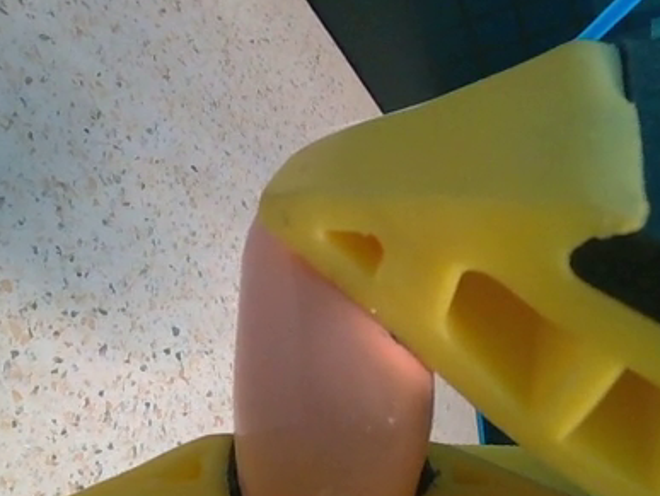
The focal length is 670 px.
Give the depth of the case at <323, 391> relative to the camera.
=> The estimated depth of the case at <323, 391> from the camera is 0.066 m.
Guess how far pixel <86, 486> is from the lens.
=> Pixel <86, 486> is at a depth of 0.184 m.
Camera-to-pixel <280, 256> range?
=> From the lens, pixel <280, 256> is about 0.068 m away.
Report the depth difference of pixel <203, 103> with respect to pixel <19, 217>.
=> The depth of pixel <203, 103> exceeds that of pixel <19, 217> by 0.105 m.
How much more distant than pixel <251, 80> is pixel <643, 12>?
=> Pixel <643, 12> sits deeper in the scene than pixel <251, 80>, by 0.135 m.
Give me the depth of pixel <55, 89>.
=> Looking through the camera, pixel <55, 89> is about 0.202 m away.
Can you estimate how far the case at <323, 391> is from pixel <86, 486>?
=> In the real scene, pixel <86, 486> and the case at <323, 391> are separated by 0.146 m, point to point.
